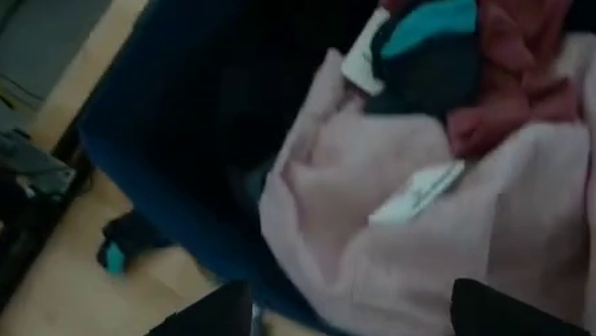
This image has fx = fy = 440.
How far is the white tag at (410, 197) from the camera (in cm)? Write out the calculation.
Actual span ~ 5.1 cm
Endpoints: (380, 225), (453, 161)
Span in pixels = sqrt((453 - 380)**2 + (225 - 161)**2) = 97 px
Depth = focal length * actual span / span in pixels = 440 * 5.1 / 97 = 23.1 cm
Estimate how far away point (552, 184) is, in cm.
20.8
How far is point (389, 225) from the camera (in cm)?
21.1
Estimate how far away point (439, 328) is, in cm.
19.9
